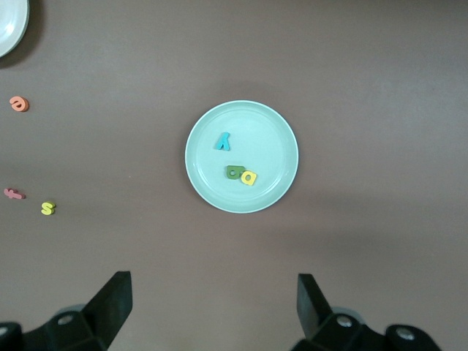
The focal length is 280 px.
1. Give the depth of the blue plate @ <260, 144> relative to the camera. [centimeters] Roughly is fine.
Around 51 cm.
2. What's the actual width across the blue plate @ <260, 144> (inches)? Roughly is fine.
Around 8 in.
